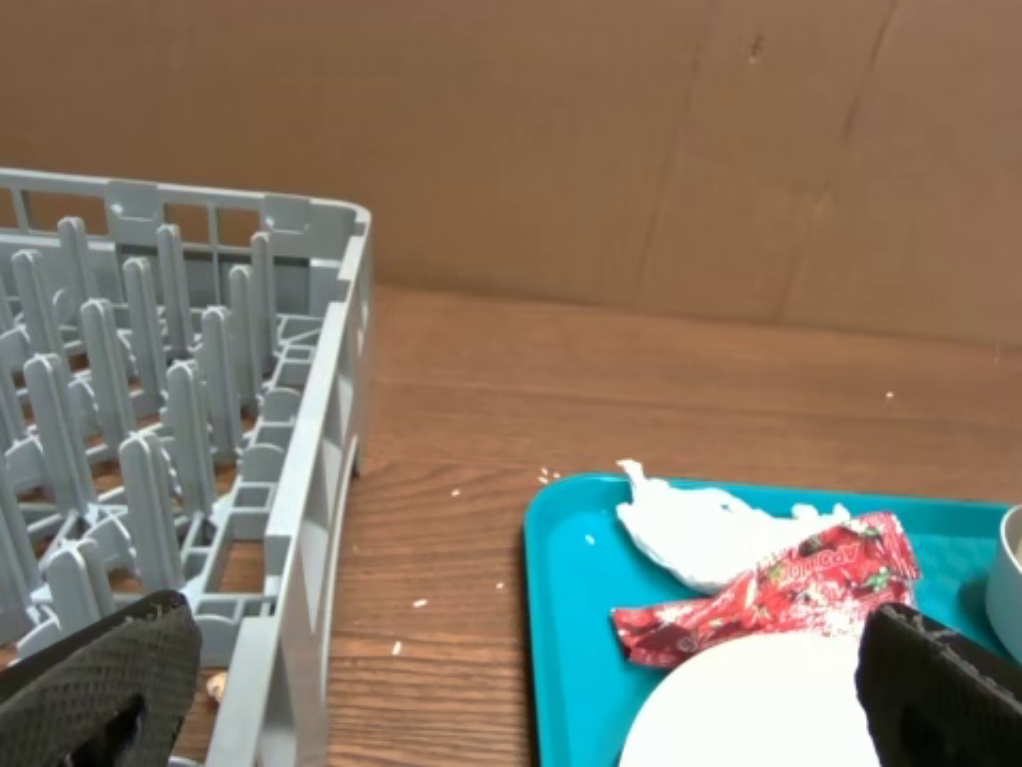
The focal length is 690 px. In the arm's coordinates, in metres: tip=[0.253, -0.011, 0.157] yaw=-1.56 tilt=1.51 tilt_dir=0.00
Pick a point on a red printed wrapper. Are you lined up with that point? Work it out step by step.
Red printed wrapper: at (831, 578)
Spot straight below the gripper: below the picture
Gap right in the picture ≈ 0.156 m
Gap up in the picture ≈ 0.159 m
Picture right, in the arm's axes = (cos(yaw), sin(yaw)) = (cos(-1.56), sin(-1.56)) = (0.011, -1.000)
Picture up, in the arm's axes = (-sin(yaw), cos(yaw)) = (1.000, 0.011)
Move = gap right * picture right + gap up * picture up = 0.156 * (0.011, -1.000) + 0.159 * (1.000, 0.011) = (0.161, -0.154) m
Goal = tip + move = (0.253, -0.011) + (0.161, -0.154) = (0.414, -0.165) m
Distance to move = sqrt(0.161^2 + (-0.154)^2) = 0.223 m
Lined up (within 0.02 m)? 0.223 >= 0.02, so no
